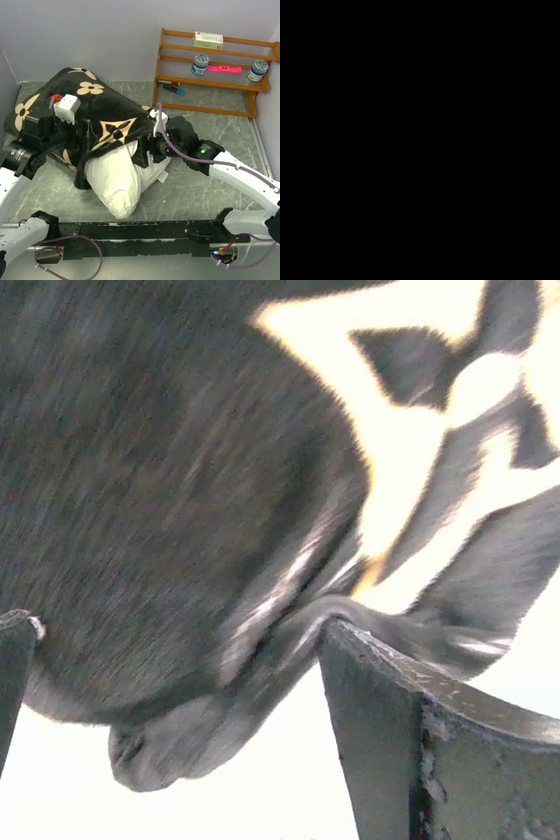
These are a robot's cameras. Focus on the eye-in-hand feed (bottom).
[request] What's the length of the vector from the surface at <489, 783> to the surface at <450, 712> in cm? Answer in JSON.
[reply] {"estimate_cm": 1.5}
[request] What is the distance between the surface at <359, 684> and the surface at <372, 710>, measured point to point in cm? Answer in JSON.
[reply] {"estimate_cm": 0.9}
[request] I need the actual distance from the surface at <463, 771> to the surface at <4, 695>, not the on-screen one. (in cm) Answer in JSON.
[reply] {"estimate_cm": 10.4}
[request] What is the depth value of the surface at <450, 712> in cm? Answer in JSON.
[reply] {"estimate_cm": 8.3}
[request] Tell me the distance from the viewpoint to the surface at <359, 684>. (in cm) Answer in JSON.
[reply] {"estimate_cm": 11.6}
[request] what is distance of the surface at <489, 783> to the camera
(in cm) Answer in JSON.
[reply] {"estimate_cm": 6.9}
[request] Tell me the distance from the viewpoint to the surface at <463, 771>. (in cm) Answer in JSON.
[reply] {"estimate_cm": 7.5}
